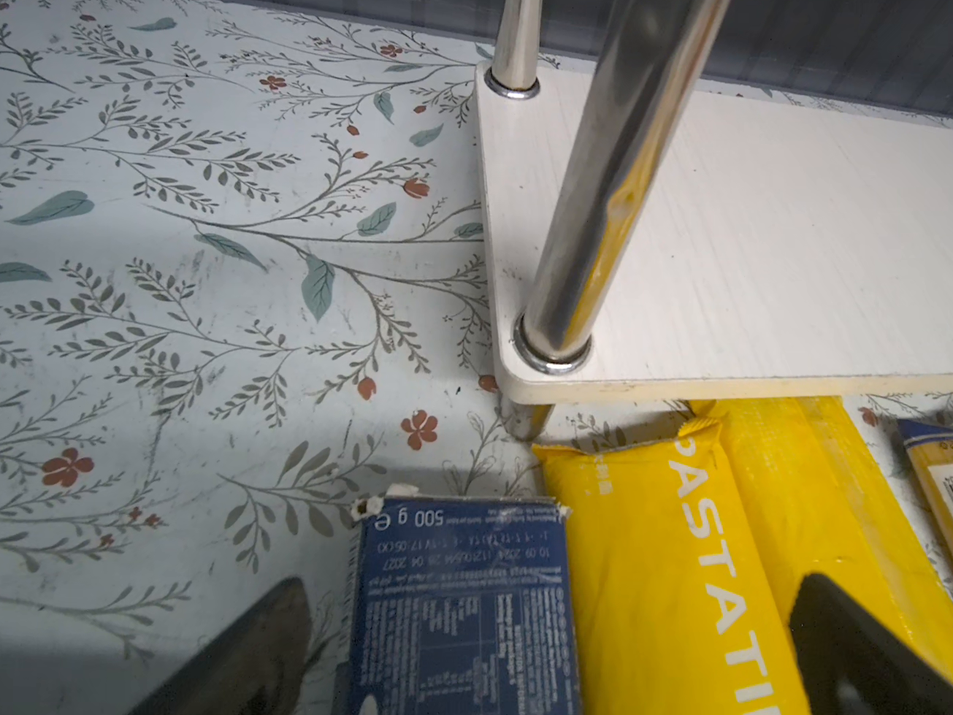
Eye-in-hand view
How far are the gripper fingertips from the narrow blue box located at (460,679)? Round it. That's about 8 centimeters.
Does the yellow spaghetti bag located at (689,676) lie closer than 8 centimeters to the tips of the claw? No
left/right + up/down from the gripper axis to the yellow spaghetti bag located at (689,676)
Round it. Shift 5 centimeters right and 9 centimeters down.
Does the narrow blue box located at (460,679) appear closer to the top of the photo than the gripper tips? No.
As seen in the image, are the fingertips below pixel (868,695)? No.
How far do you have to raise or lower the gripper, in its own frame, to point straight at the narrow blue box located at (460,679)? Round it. Go 7 centimeters down.
